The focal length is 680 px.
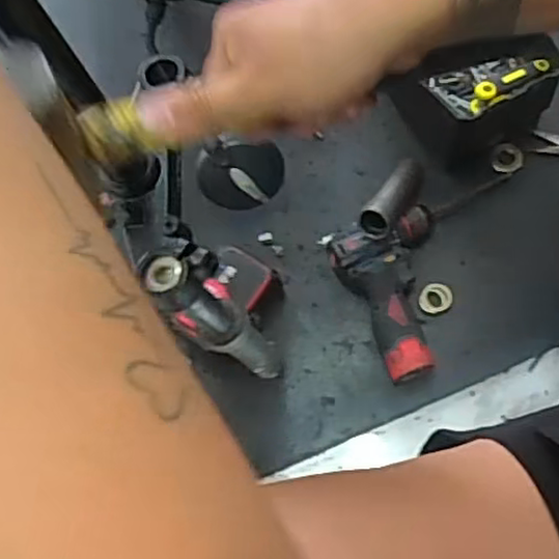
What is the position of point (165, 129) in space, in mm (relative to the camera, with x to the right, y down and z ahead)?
(-55, -74, 341)

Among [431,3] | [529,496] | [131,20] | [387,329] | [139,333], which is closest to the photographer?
[139,333]

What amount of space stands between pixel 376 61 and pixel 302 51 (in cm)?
3.6

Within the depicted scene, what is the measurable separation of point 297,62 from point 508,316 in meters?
0.602

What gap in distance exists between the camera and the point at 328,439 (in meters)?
0.806

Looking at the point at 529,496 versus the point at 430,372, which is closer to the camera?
the point at 529,496

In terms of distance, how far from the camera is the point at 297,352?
84.4 cm

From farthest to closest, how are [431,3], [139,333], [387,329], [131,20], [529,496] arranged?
[131,20] > [387,329] > [529,496] > [431,3] > [139,333]

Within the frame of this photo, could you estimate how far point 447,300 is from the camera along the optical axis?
2.723 ft

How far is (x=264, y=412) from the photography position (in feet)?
2.659

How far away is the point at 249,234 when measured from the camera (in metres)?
0.897

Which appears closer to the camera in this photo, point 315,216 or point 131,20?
point 315,216

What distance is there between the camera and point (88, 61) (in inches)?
44.41

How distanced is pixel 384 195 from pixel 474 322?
195 millimetres

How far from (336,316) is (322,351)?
0.047 metres

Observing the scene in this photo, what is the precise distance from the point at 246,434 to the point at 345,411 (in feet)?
0.377

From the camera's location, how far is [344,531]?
30.9cm

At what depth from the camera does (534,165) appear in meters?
0.885

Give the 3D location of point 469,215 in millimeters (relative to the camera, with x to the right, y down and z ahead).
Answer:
(248, -83, 867)

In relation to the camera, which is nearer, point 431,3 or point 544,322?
point 431,3

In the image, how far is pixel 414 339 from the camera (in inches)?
30.55

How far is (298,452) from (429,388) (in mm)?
168

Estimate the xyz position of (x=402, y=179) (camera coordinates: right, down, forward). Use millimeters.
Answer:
(154, -124, 837)
